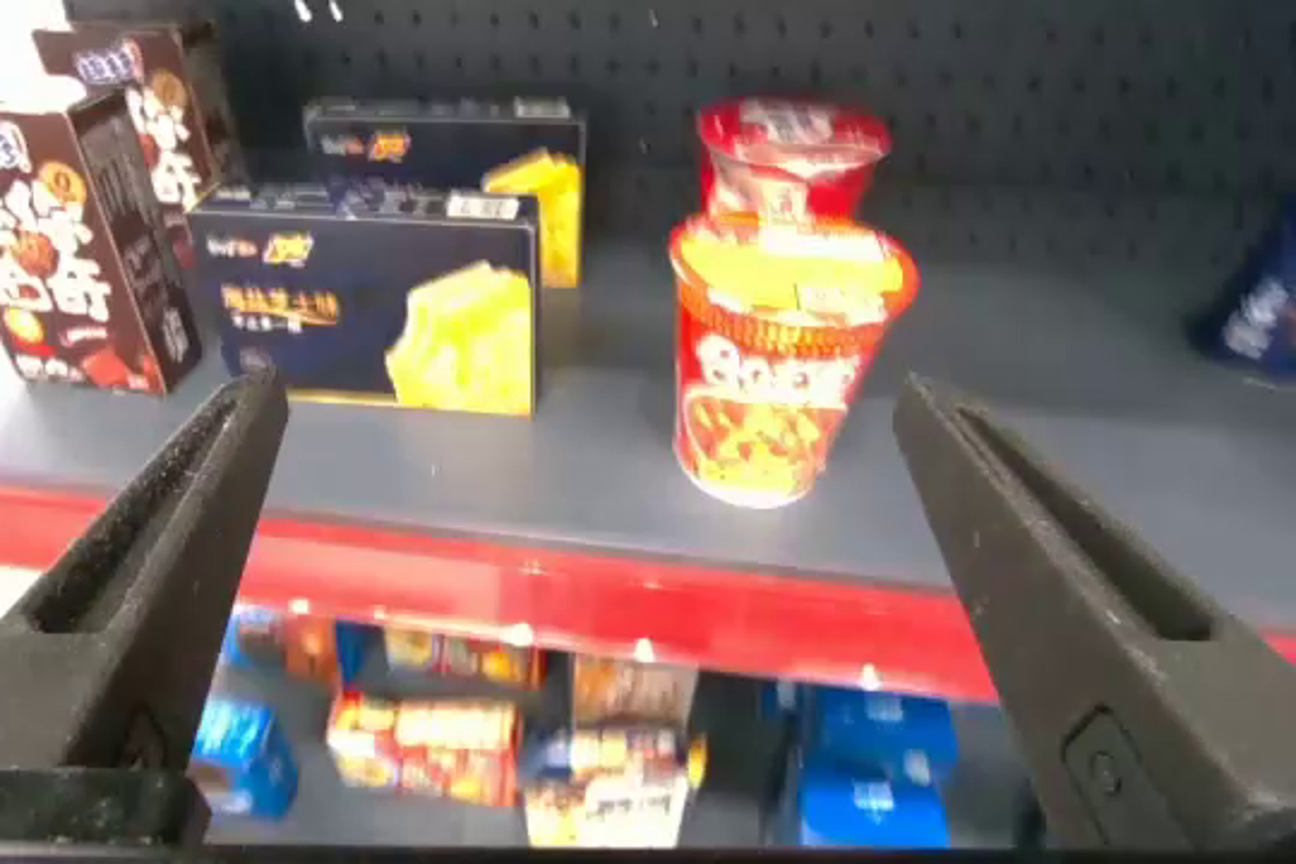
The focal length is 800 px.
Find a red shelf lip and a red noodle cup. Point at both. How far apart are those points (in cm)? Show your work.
Red shelf lip: at (776, 625), depth ~ 33.1 cm
Red noodle cup: at (798, 152), depth ~ 40.0 cm
Difference in the image plane ~ 22.3 cm
Depth difference = 40.0 - 33.1 = 6.9 cm
Distance = sqrt(difference in the image plane**2 + depth difference**2) = sqrt(22.3**2 + 6.9**2) = 23.3 cm
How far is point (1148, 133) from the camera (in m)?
0.476
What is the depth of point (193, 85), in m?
0.438
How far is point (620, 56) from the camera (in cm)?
48.1
